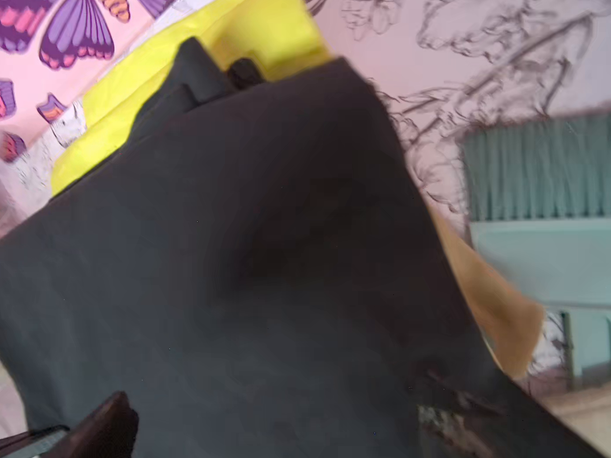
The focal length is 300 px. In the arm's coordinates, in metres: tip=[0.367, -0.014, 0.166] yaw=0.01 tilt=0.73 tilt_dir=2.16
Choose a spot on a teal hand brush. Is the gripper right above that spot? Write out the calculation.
Teal hand brush: pixel (588, 188)
Going straight down, the gripper lands at: (362, 335)
Gap right in the image: about 0.137 m
Gap up in the image: about 0.091 m
Image right, in the arm's axes = (cos(yaw), sin(yaw)) = (cos(0.01), sin(0.01)) = (1.000, 0.010)
Image up, in the arm's axes = (-sin(yaw), cos(yaw)) = (-0.010, 1.000)
Move = gap right * image right + gap up * image up = 0.137 * (1.000, 0.010) + 0.091 * (-0.010, 1.000) = (0.136, 0.092) m
New position = tip + move = (0.367, -0.014) + (0.136, 0.092) = (0.503, 0.078) m
Distance to move = sqrt(0.136^2 + 0.092^2) = 0.164 m
Lined up (within 0.02 m)? 0.164 >= 0.02, so no
